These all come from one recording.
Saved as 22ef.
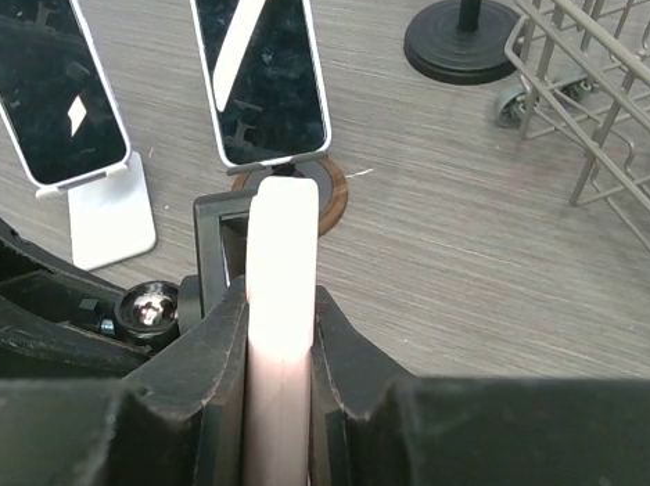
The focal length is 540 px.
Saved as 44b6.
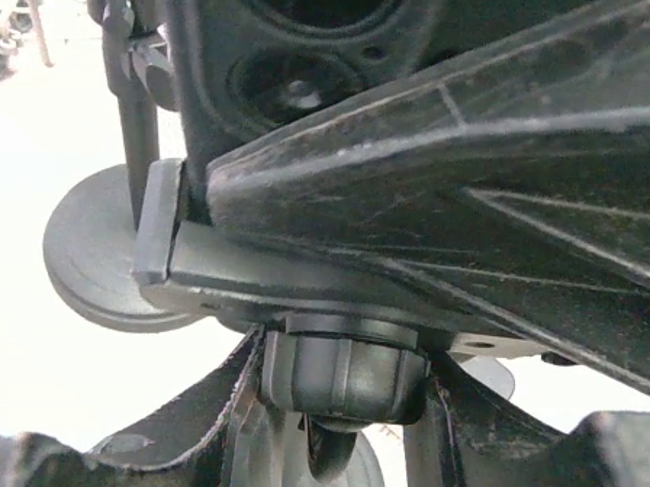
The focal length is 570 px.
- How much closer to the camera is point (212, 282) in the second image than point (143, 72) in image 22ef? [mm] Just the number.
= 444
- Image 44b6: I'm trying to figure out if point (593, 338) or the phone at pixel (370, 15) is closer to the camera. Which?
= phone at pixel (370, 15)
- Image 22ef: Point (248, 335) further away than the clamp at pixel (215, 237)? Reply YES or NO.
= NO
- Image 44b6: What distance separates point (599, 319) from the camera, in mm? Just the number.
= 81
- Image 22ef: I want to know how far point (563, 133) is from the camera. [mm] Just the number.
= 434
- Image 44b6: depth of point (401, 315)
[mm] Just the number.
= 95
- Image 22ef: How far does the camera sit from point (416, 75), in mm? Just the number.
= 497
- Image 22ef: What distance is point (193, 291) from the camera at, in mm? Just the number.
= 169
